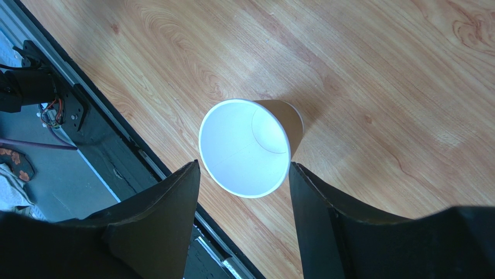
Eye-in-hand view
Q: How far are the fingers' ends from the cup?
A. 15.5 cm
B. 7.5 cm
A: A. 15.5 cm
